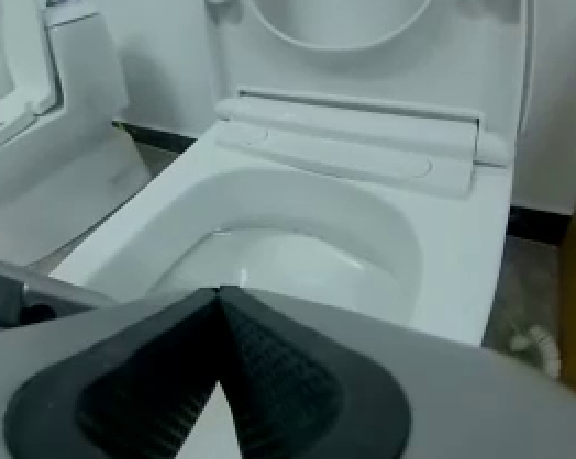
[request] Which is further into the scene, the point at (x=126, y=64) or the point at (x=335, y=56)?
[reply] the point at (x=126, y=64)
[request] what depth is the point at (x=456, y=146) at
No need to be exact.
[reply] 0.32 m
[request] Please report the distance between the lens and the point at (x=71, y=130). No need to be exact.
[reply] 0.76 m
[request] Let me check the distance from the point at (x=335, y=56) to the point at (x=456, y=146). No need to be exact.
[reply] 0.16 m
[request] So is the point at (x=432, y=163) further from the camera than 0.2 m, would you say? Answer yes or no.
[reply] yes
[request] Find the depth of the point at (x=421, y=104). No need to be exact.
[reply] 0.33 m
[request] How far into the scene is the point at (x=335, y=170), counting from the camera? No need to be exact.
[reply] 0.36 m
